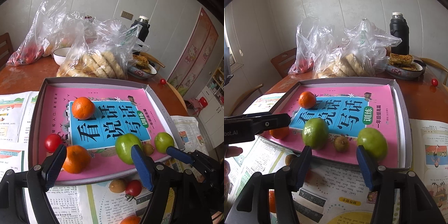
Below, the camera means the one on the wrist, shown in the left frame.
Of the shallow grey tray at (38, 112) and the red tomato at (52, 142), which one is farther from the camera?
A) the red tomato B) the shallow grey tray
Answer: B) the shallow grey tray
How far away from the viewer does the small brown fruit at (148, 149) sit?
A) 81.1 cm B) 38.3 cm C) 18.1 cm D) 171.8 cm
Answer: C) 18.1 cm
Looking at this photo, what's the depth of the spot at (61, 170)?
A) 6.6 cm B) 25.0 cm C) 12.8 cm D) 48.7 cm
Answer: C) 12.8 cm
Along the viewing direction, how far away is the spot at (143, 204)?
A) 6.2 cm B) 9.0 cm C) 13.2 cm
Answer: C) 13.2 cm
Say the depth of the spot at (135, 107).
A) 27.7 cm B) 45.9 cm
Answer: A) 27.7 cm
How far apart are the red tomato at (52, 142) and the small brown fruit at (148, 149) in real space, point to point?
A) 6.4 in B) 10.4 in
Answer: A) 6.4 in
